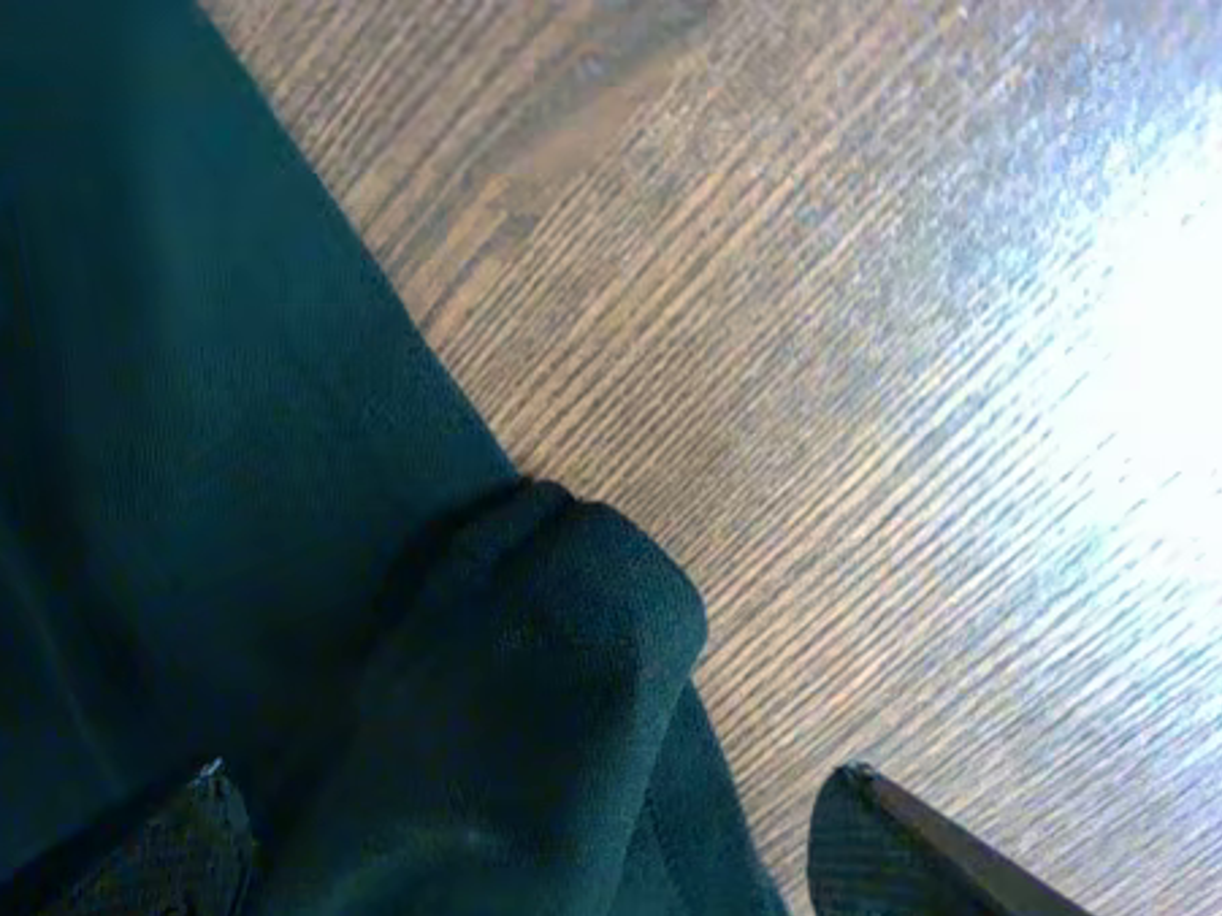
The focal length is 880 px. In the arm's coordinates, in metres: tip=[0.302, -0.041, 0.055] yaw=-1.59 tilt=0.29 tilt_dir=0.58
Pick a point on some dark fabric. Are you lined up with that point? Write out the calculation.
Dark fabric: pixel (109, 527)
Going straight down, the gripper lands at: (578, 645)
Error right in the picture ≈ -0.088 m
Error up in the picture ≈ 0.014 m
Picture right, in the arm's axes = (cos(yaw), sin(yaw)) = (cos(-1.59), sin(-1.59)) = (-0.019, -1.000)
Picture up, in the arm's axes = (-sin(yaw), cos(yaw)) = (1.000, -0.019)
Move = error right × picture right + error up × picture up = -0.088 × (-0.019, -1.000) + 0.014 × (1.000, -0.019) = (0.016, 0.088) m
New position = tip + move = (0.302, -0.041) + (0.016, 0.088) = (0.318, 0.047) m
Length of the move = √(0.016² + 0.088²) = 0.089 m
Lined up (within 0.02 m)? 0.089 ≥ 0.02, so no
